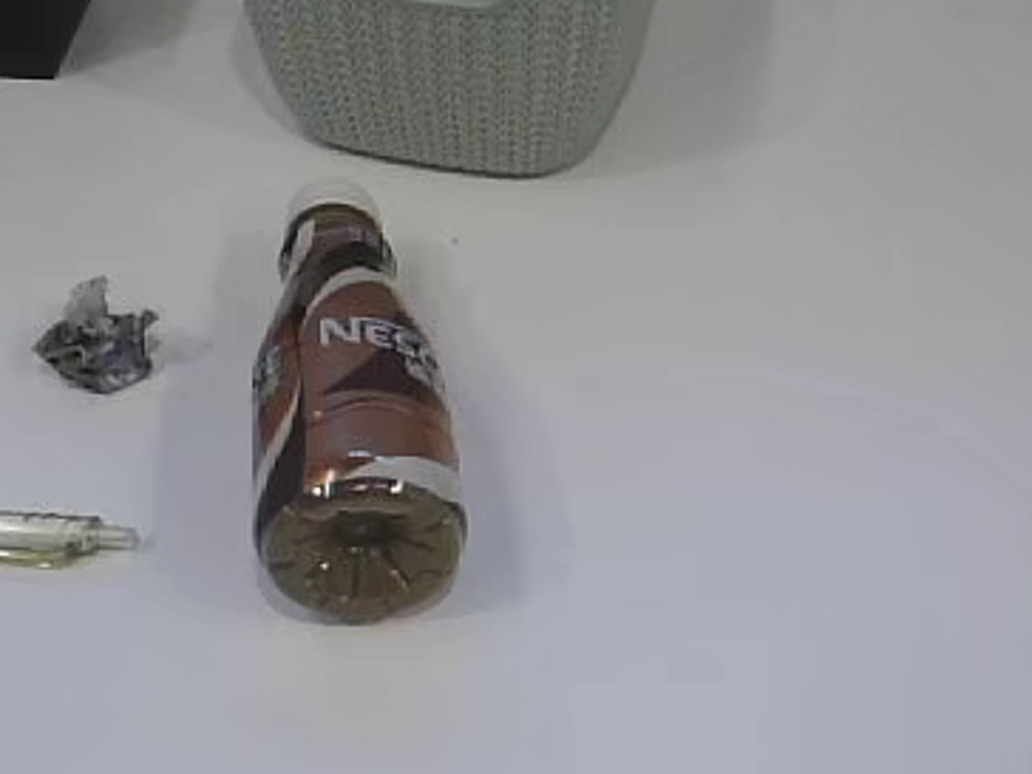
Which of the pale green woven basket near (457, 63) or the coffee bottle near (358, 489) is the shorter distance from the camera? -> coffee bottle
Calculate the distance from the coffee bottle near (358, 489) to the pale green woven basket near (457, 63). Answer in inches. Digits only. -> 8.1
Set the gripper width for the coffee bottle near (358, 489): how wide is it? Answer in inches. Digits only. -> 2.1
